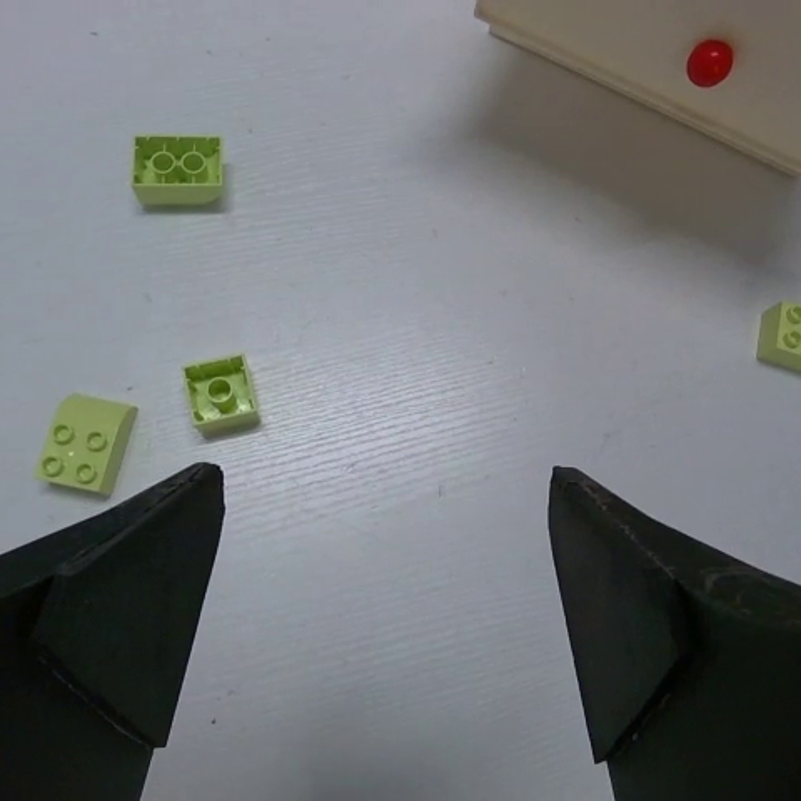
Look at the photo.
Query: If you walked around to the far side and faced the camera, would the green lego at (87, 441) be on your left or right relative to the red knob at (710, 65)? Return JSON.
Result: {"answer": "right"}
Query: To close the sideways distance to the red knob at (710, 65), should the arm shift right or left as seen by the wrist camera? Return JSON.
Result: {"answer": "right"}
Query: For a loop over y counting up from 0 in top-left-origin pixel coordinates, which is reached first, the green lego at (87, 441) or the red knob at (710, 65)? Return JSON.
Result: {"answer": "the red knob"}
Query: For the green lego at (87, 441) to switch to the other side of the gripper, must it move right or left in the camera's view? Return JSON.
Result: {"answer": "right"}
